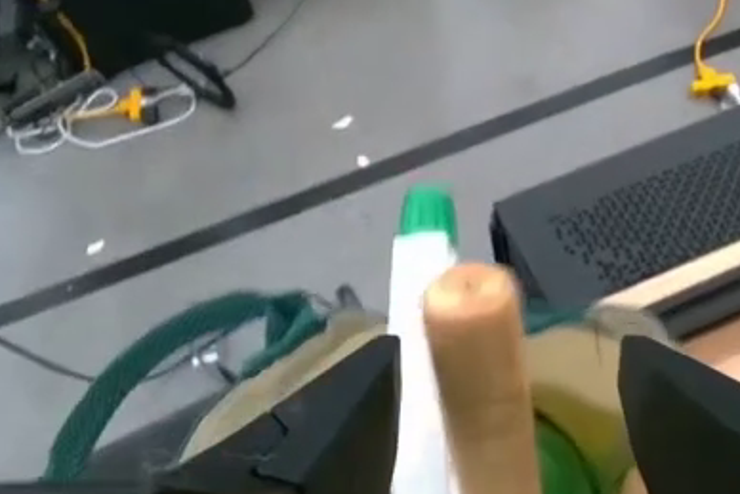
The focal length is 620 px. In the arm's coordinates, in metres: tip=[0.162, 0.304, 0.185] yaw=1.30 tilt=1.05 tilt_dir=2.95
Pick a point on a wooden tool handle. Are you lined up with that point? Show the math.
Wooden tool handle: pixel (473, 411)
Spot straight below the gripper: (516, 368)
Offset right in the picture: about -0.008 m
Offset up in the picture: about -0.006 m
Picture right, in the arm's axes = (cos(yaw), sin(yaw)) = (cos(1.30), sin(1.30)) = (0.267, 0.964)
Picture up, in the arm's axes = (-sin(yaw), cos(yaw)) = (-0.964, 0.267)
Move = offset right * picture right + offset up * picture up = -0.008 * (0.267, 0.964) + (-0.006) * (-0.964, 0.267) = (0.004, -0.009) m
New position = tip + move = (0.162, 0.304) + (0.004, -0.009) = (0.166, 0.295) m
Distance to move = sqrt(0.004^2 + (-0.009)^2) = 0.010 m
Lined up (within 0.02 m)? 0.010 < 0.02, so yes
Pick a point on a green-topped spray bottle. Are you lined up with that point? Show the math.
Green-topped spray bottle: pixel (426, 237)
Spot straight below the gripper: (516, 368)
Offset right in the picture: about -0.022 m
Offset up in the picture: about 0.052 m
Picture right, in the arm's axes = (cos(yaw), sin(yaw)) = (cos(1.30), sin(1.30)) = (0.267, 0.964)
Picture up, in the arm's axes = (-sin(yaw), cos(yaw)) = (-0.964, 0.267)
Move = offset right * picture right + offset up * picture up = -0.022 * (0.267, 0.964) + 0.052 * (-0.964, 0.267) = (-0.056, -0.007) m
New position = tip + move = (0.162, 0.304) + (-0.056, -0.007) = (0.106, 0.297) m
Distance to move = sqrt((-0.056)^2 + (-0.007)^2) = 0.056 m
Lined up (within 0.02 m)? 0.056 >= 0.02, so no
